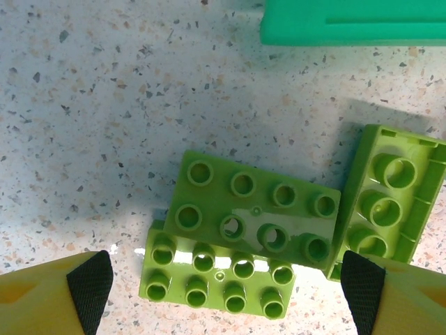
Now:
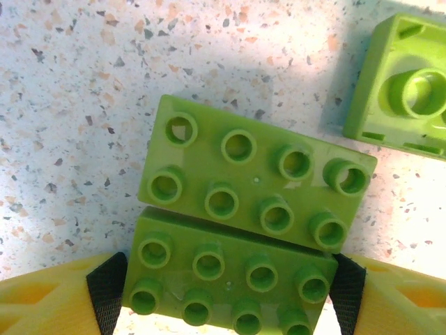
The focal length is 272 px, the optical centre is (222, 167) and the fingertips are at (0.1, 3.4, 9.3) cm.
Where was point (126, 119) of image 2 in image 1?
[132, 156]
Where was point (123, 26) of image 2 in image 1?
[130, 89]
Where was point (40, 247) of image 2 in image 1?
[64, 254]
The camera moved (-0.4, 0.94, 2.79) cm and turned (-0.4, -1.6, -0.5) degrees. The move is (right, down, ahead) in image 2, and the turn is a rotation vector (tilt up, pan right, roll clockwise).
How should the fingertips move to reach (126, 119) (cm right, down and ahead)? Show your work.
In image 1: (132, 156)
Lens distortion: small
Without the rotation = (132, 156) rotated by (0.4, 1.6, 0.5) degrees = (140, 153)
Shift in y = 153 - 119 = 34 px
Pixels from centre = 153 - 167 = -14 px
Depth = (focal length * move down - pixels from centre * move ahead) / shift = (272 * 0.94 - (-14) * 2.79) / 34 = (255.68 - (-39.06)) / 34 = 294.74 / 34 = 8.7 cm
Right of the camera = (x - centre x) * depth / focal length = (126 - 222) * 8.7 / 272 = -3.1 cm
Down from the camera = (y - centre y) * depth / focal length = (119 - 167) * 8.7 / 272 = -1.5 cm
Offset = (right, down, depth) - fingertips = (-3.1, -1.5, 8.7) - (0.1, 3.4, 9.3) = (-3.2, -4.9, -0.6) cm
Would the fingertips close on that exact spot? no
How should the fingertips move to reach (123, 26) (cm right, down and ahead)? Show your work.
In image 1: (130, 89)
Lens distortion: small
Without the rotation = (130, 89) rotated by (0.4, 1.6, 0.5) degrees = (139, 87)
Shift in y = 87 - 26 = 61 px
Pixels from centre = 87 - 167 = -80 px
Depth = (focal length * move down - pixels from centre * move ahead) / shift = (272 * 0.94 - (-80) * 2.79) / 61 = (255.68 - (-223.2)) / 61 = 478.88 / 61 = 7.9 cm
Right of the camera = (x - centre x) * depth / focal length = (123 - 222) * 7.9 / 272 = -2.9 cm
Down from the camera = (y - centre y) * depth / focal length = (26 - 167) * 7.9 / 272 = -4.1 cm
Offset = (right, down, depth) - fingertips = (-2.9, -4.1, 7.9) - (0.1, 3.4, 9.3) = (-3.0, -7.5, -1.4) cm
Would the fingertips close on that exact spot? no
